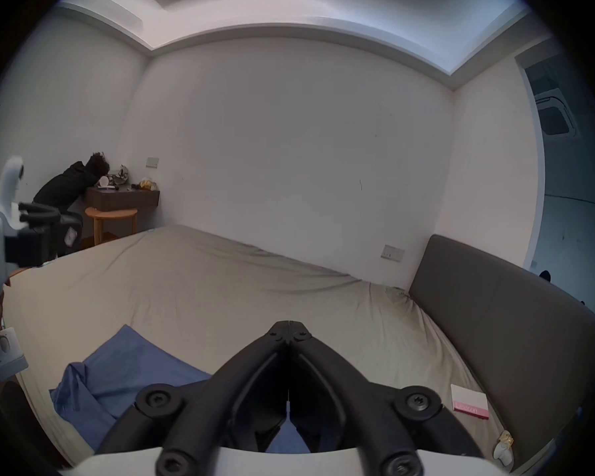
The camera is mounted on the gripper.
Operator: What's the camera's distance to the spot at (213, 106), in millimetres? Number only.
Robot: 1193
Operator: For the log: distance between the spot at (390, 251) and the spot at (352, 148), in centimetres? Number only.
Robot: 78.6
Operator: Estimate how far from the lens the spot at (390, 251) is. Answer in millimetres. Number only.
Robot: 1296
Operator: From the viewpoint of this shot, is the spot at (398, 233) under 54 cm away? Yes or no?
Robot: no
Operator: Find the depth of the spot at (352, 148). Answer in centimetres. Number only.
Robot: 119.0
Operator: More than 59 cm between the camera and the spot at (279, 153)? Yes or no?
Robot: yes
